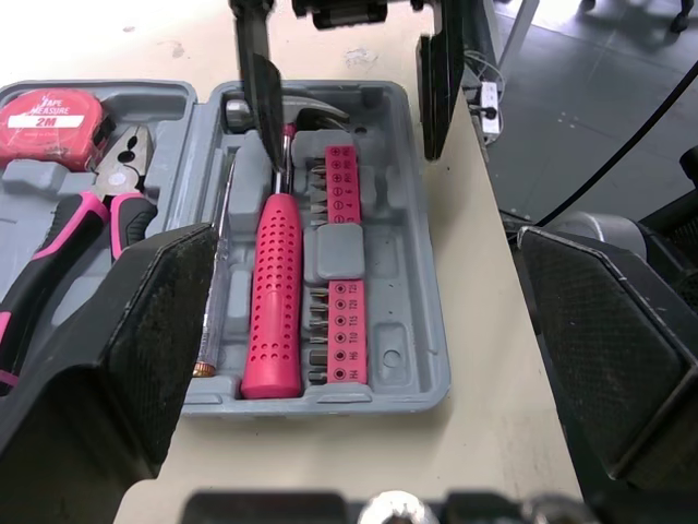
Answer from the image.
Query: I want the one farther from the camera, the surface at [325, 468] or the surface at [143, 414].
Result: surface at [325, 468]
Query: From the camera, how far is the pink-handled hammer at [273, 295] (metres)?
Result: 0.193
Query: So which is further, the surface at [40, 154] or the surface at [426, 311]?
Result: surface at [40, 154]
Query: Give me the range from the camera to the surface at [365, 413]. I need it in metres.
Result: 0.170
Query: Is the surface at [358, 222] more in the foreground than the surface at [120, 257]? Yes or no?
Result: no
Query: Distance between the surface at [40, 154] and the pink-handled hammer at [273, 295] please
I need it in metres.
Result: 0.152
